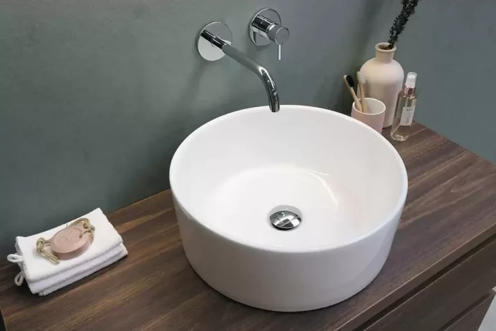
Looking at the toothbrush at x=362, y=91 and the stacked white towel at x=70, y=268, the camera sits closer to the stacked white towel.
The estimated depth of the round wall plate at x=208, y=46 from the camera is 1.27 m.
The distance of the toothbrush at x=362, y=91 from the pink ceramic cup at x=371, y=114 is about 0.06 m.
Looking through the camera, the pink ceramic cup at x=371, y=114 is about 1.40 m away.
